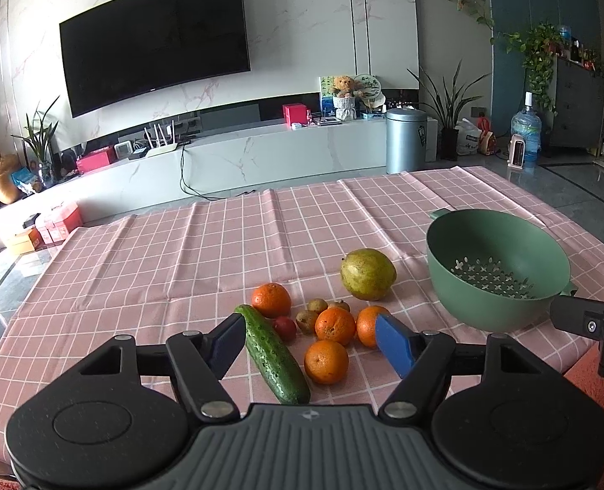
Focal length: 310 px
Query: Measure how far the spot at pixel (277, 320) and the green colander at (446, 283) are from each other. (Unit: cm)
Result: 19.1
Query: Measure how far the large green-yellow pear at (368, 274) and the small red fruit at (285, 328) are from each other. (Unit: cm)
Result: 11.4
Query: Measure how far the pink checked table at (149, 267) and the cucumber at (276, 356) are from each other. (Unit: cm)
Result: 32.8
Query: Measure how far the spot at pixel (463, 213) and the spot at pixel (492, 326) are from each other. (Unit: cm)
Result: 17.8
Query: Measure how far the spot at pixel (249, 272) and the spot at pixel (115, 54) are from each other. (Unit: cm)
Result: 185.3
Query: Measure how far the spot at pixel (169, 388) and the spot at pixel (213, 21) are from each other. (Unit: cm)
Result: 189.8
